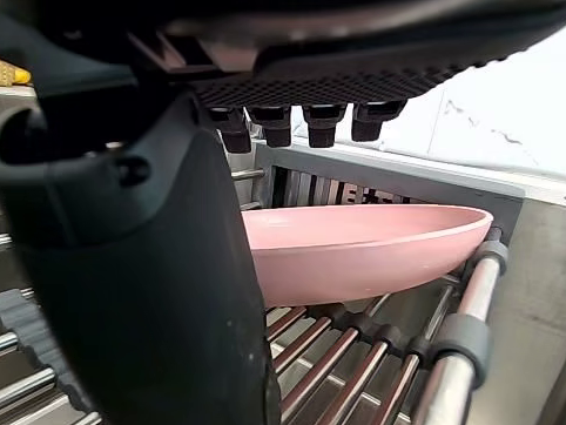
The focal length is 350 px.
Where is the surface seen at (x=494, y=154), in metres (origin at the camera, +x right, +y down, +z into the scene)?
(0.216, -0.059, 0.352)

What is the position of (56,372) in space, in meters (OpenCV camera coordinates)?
(-0.099, 0.070, 0.157)

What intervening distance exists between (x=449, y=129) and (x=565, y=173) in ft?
0.372

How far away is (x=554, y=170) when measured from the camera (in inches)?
12.89

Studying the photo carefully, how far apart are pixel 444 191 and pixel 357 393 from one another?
148mm

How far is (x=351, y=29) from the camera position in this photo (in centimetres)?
5.1

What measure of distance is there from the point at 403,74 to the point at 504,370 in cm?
23.9

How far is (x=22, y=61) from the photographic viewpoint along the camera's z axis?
50 millimetres

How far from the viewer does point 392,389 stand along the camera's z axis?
6.58 inches

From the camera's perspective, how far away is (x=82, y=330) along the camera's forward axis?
5.1cm

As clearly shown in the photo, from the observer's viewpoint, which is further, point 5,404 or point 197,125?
point 5,404

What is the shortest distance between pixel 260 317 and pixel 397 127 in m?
0.371

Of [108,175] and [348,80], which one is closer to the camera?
[108,175]

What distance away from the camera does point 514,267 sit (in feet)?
0.717

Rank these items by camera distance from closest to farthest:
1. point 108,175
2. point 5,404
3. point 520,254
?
1. point 108,175
2. point 5,404
3. point 520,254

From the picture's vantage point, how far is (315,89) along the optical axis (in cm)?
7.8

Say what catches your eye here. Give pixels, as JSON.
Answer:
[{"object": "plate", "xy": [383, 245]}]

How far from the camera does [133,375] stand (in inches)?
2.16
